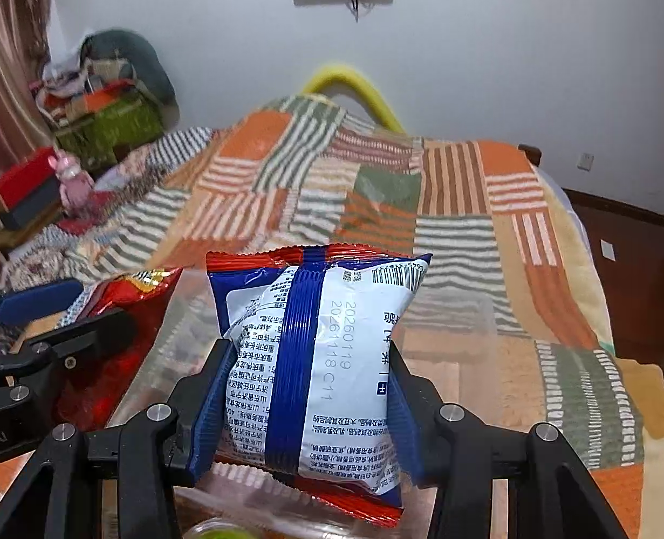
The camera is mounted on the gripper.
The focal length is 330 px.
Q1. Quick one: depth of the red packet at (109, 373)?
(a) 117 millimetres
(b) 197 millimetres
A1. (a) 117 millimetres

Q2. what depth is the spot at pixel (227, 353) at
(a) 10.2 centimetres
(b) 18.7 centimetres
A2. (a) 10.2 centimetres

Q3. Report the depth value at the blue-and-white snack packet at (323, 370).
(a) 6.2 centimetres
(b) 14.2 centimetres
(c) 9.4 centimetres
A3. (c) 9.4 centimetres

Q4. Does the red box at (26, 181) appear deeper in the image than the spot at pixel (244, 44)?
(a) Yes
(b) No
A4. (b) No

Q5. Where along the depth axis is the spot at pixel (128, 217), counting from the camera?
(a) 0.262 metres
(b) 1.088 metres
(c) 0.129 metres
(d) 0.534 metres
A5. (d) 0.534 metres

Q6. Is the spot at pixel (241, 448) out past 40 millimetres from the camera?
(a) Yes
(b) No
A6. (a) Yes

